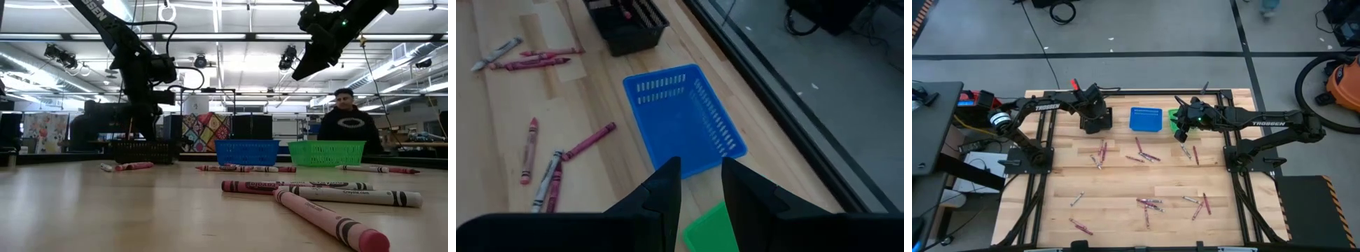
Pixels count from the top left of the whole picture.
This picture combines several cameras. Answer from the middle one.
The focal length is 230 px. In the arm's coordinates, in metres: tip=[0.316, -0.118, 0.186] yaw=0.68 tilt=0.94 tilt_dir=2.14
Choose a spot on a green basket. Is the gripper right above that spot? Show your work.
Green basket: pixel (709, 231)
Spot straight below the gripper: (666, 231)
Gap right in the picture: about 0.050 m
Gap up in the picture: about 0.000 m
Picture right, in the arm's axes = (cos(yaw), sin(yaw)) = (cos(0.68), sin(0.68)) = (0.778, 0.629)
Picture up, in the arm's axes = (-sin(yaw), cos(yaw)) = (-0.629, 0.778)
Move = gap right * picture right + gap up * picture up = 0.050 * (0.778, 0.629) + 0.000 * (-0.629, 0.778) = (0.039, 0.031) m
Target = tip + move = (0.316, -0.118) + (0.039, 0.031) = (0.355, -0.087) m
Length of the move = sqrt(0.039^2 + 0.031^2) = 0.050 m
Lined up (within 0.02 m)? 0.050 >= 0.02, so no
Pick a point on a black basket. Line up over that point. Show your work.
Black basket: pixel (628, 25)
Spot straight below the gripper: (666, 231)
Gap right in the picture: about -0.091 m
Gap up in the picture: about 0.360 m
Picture right, in the arm's axes = (cos(yaw), sin(yaw)) = (cos(0.68), sin(0.68)) = (0.778, 0.629)
Picture up, in the arm's axes = (-sin(yaw), cos(yaw)) = (-0.629, 0.778)
Move = gap right * picture right + gap up * picture up = -0.091 * (0.778, 0.629) + 0.360 * (-0.629, 0.778) = (-0.297, 0.223) m
Target = tip + move = (0.316, -0.118) + (-0.297, 0.223) = (0.019, 0.105) m
Length of the move = sqrt((-0.297)^2 + 0.223^2) = 0.371 m
Lined up before moving (within 0.02 m)? 0.371 >= 0.02, so no
